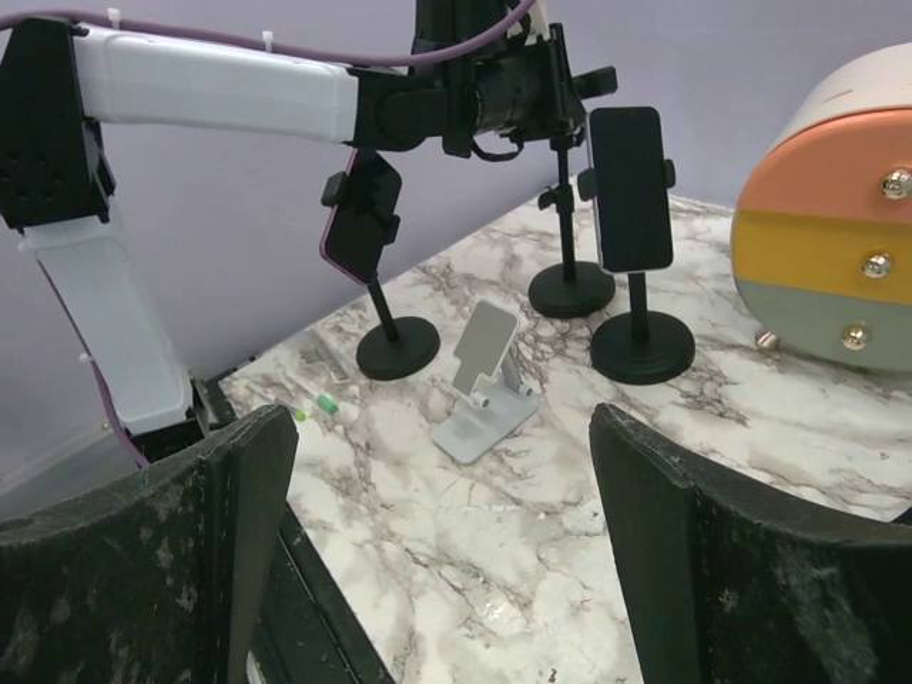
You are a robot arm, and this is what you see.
Prompt: Compared with the dark phone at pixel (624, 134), is the marble on the right or the left in the picture?
Response: left

Prompt: The dark phone remains still. In the picture, must the marble travel down or up to get to it?
Response: up

